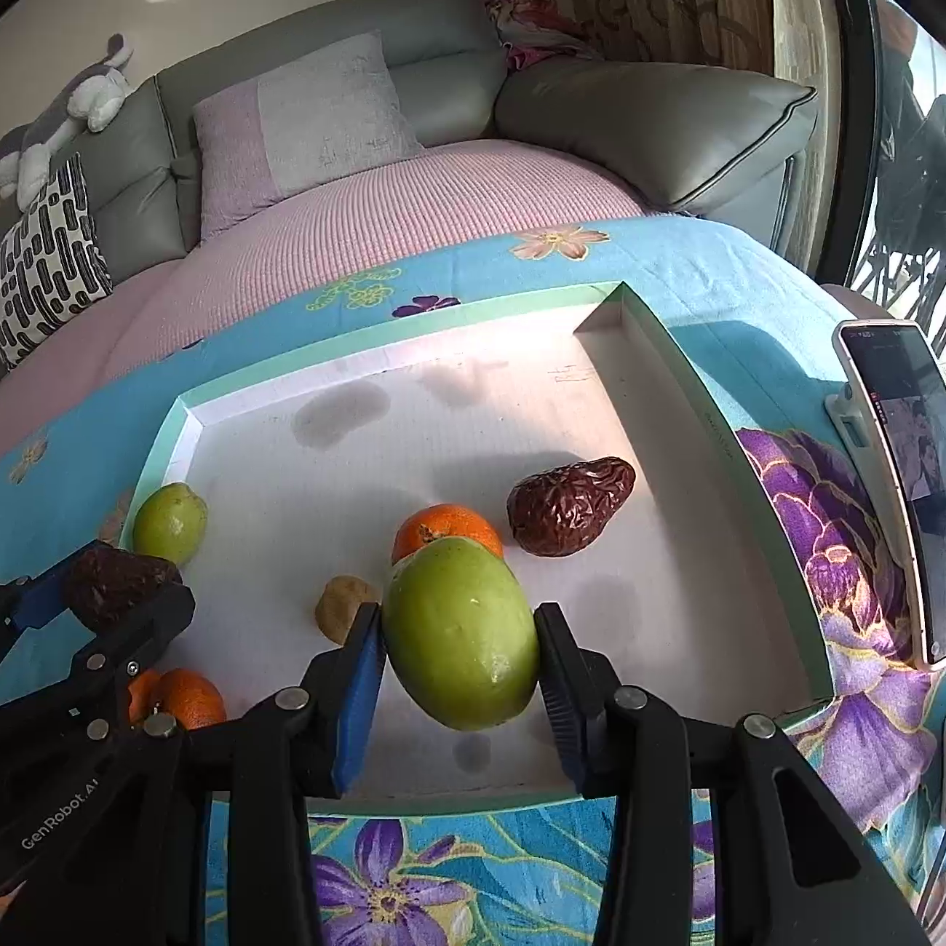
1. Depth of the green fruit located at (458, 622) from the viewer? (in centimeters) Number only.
9.5
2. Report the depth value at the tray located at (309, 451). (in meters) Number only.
0.233
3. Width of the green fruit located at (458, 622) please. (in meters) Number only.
0.035
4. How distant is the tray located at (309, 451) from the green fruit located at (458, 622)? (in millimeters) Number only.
168
